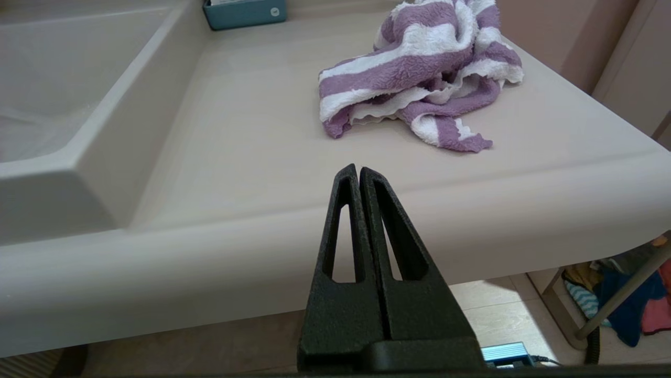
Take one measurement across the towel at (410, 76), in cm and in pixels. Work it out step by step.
Physical span ≈ 18.4 cm
Opposite edges: (319, 76), (523, 76)
Span in pixels = 523 − 319 = 204 px
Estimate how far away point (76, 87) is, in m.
0.419
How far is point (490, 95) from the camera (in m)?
0.288
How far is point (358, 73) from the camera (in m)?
0.269
